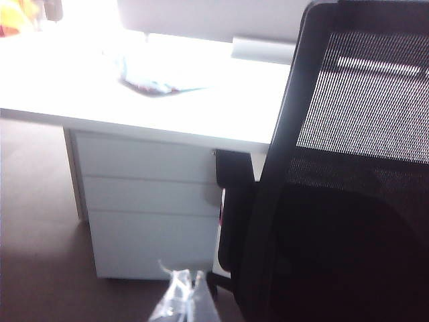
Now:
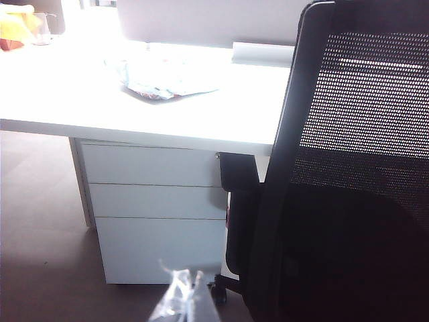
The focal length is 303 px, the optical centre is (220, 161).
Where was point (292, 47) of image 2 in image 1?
[293, 45]
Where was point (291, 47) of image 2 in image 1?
[292, 44]
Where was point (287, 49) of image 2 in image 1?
[288, 46]
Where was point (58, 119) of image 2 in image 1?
[53, 109]
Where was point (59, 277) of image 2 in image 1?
[50, 269]
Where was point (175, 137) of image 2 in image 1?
[171, 133]
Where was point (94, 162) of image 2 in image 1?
[89, 154]
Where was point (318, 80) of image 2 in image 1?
[318, 81]
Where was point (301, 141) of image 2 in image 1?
[298, 141]
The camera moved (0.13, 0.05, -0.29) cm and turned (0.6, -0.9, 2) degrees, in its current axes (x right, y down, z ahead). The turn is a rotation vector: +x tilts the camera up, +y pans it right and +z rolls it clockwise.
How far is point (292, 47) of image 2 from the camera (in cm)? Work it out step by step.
Same point in image 1: (293, 45)
Lens distortion: small
Without the rotation = (293, 45) rotated by (-0.6, 0.9, -2) degrees = (294, 46)
Shift in x = 294 - 292 = 2 px, too small to triangulate
Estimated depth: about 105.3 cm
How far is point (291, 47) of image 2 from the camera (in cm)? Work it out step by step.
Same point in image 1: (292, 44)
Lens distortion: small
Without the rotation = (292, 44) rotated by (-0.6, 0.9, -2) degrees = (293, 45)
Shift in x = 293 - 291 = 2 px, too small to triangulate
Estimated depth: about 105.3 cm
